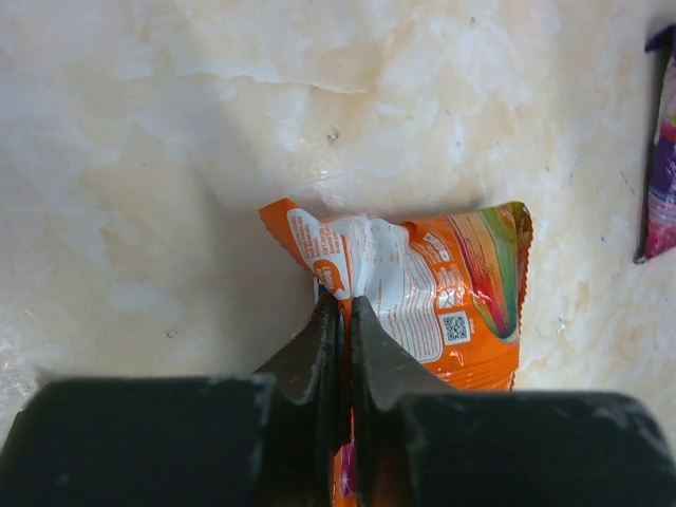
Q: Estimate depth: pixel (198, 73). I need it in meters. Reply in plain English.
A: I'd say 0.141 metres.
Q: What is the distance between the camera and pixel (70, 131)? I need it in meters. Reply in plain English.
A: 0.129 metres, roughly.
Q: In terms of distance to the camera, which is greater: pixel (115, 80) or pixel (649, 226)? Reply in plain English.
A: I'd go with pixel (649, 226).
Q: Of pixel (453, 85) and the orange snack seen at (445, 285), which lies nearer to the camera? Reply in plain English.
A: It's the orange snack seen at (445, 285).
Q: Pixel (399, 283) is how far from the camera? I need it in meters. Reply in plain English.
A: 0.154 metres or so.
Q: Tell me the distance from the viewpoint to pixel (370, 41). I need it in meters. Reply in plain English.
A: The depth is 0.165 metres.
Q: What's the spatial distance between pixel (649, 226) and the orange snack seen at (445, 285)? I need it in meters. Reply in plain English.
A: About 0.199 metres.
